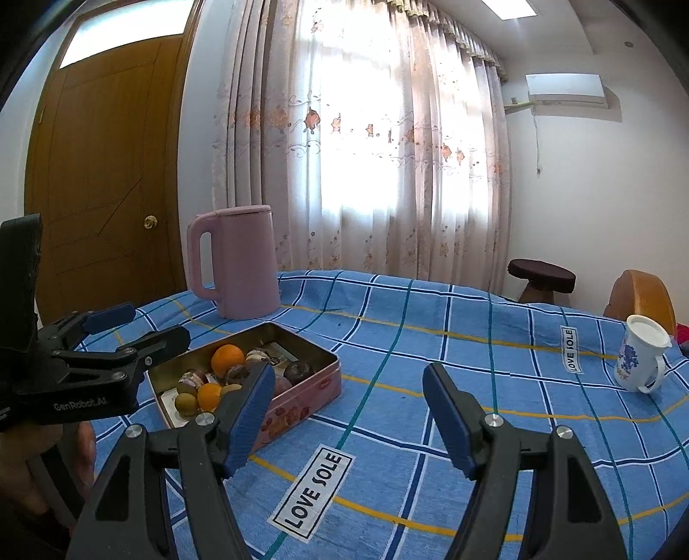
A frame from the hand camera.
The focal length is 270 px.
Less than 100 centimetres from the camera: is that where the point at (407, 161) is? Return JSON. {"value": false}
Less than 60 centimetres from the camera: is that where the stool at pixel (543, 276) is? Return JSON. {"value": false}
Less than 10 centimetres from the camera: is that where the tin at pixel (302, 401) is? Return JSON. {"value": false}
Less than 7.1 centimetres from the camera: is that where the point at (307, 494) is? Return JSON. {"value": false}
Less than 30 centimetres from the camera: is that where the point at (547, 305) is? Return JSON. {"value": false}
Less than 160 centimetres from the camera: is that where the point at (497, 274) is? Return JSON. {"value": false}
So how far away from us is the point at (358, 430) in this picture, in centimeters? Return JSON. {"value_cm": 24}
